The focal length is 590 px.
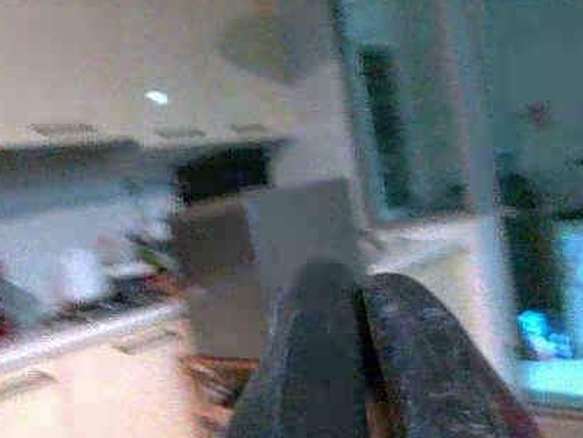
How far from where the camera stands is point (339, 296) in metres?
0.081

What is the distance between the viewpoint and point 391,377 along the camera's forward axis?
0.067m

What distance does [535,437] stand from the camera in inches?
2.40

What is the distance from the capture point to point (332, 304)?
3.10 inches

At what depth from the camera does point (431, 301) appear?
80mm

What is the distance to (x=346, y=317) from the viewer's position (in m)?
0.077
